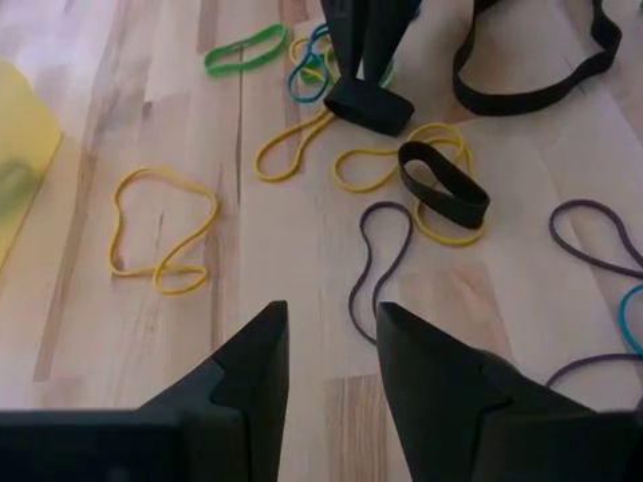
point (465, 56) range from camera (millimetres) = 287
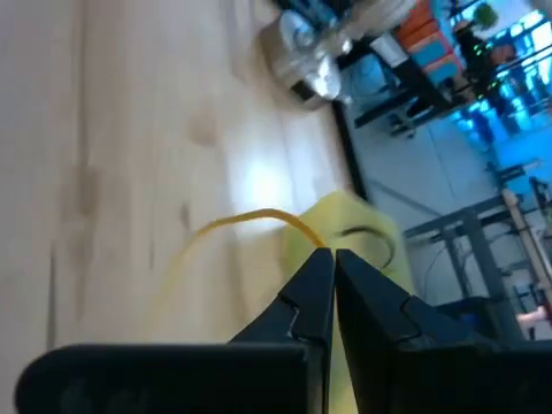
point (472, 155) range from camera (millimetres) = 4252
